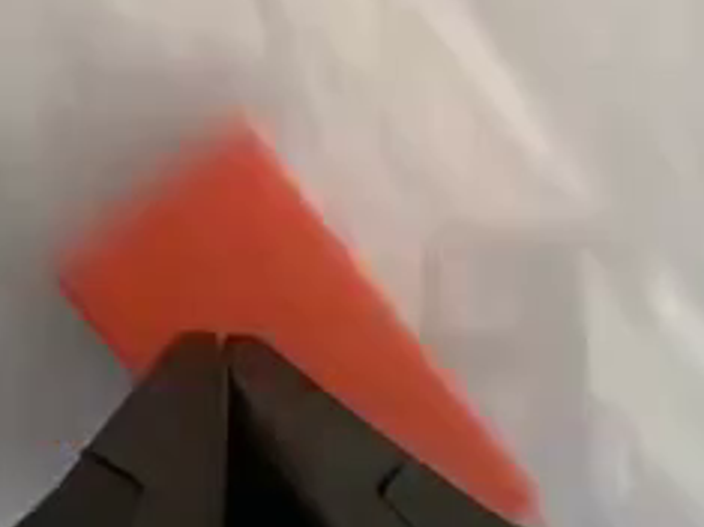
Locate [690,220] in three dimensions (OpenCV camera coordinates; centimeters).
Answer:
(4.5, -0.6, 14.6)

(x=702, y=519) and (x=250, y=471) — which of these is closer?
(x=250, y=471)

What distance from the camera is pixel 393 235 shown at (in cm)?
14.0

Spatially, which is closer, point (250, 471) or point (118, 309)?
point (250, 471)

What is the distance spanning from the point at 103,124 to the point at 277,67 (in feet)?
0.083

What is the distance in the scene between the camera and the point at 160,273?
0.122 m

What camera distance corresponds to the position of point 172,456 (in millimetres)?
72

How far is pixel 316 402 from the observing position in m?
0.085

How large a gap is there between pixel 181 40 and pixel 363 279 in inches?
1.61

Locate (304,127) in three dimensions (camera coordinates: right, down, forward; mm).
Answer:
(-7, -19, 135)

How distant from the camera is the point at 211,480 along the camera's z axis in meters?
0.069

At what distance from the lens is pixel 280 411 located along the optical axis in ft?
0.274

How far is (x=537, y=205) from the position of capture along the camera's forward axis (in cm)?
14.3

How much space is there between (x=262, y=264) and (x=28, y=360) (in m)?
0.038

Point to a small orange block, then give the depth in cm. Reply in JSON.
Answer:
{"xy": [289, 297], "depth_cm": 12.6}

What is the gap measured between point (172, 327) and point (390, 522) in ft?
0.207

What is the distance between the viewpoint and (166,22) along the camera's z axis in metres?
0.130

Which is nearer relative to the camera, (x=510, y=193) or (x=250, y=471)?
(x=250, y=471)
